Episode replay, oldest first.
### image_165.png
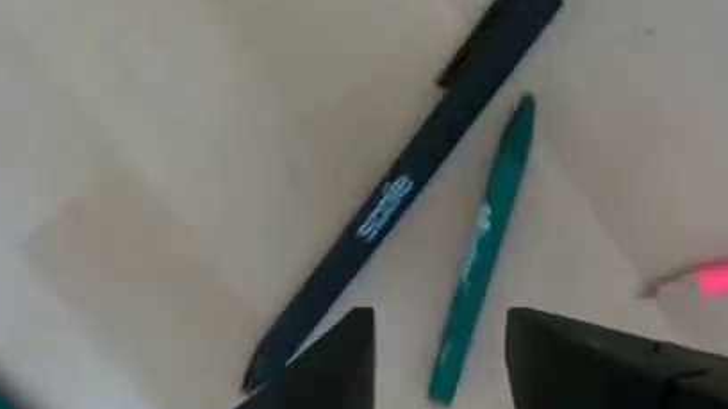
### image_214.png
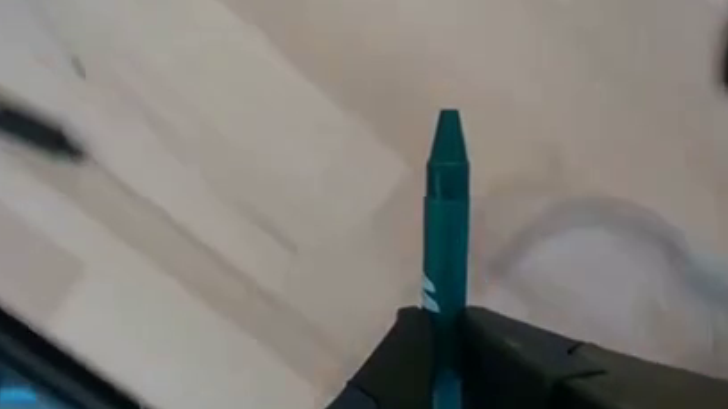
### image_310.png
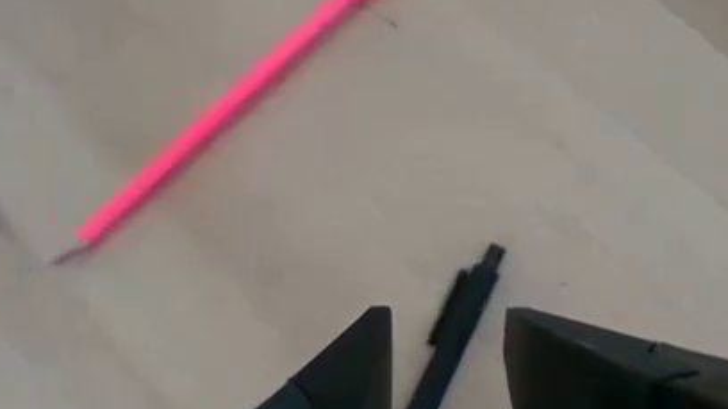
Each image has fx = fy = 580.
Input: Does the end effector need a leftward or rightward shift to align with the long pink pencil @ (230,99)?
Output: Left.
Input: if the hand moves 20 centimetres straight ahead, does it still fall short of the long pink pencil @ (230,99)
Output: No.
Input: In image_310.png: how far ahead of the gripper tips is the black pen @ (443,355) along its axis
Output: 8.3 centimetres.
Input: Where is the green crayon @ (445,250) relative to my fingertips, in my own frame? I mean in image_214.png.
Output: Left 0.2 centimetres / up 1.7 centimetres / back 0.3 centimetres.
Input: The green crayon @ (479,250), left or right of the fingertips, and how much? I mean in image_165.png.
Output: Right 1.2 centimetres.
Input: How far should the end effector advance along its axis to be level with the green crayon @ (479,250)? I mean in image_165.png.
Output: 5.3 centimetres.
